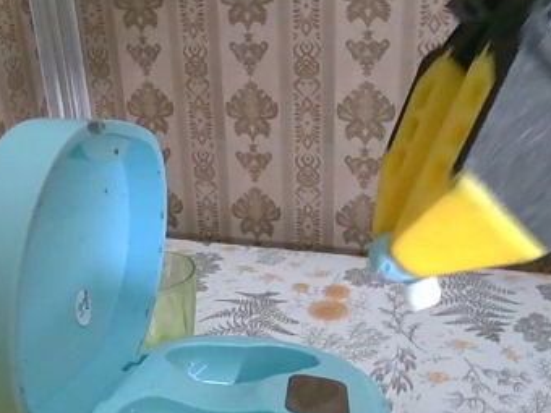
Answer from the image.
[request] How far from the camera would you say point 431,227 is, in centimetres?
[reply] 18.0 cm
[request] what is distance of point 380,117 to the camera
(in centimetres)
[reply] 75.6 cm
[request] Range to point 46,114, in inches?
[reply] 32.0 in
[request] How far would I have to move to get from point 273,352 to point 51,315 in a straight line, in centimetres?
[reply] 4.0 cm
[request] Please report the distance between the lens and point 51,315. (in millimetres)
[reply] 81 mm
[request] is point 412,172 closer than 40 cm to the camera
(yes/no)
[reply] yes
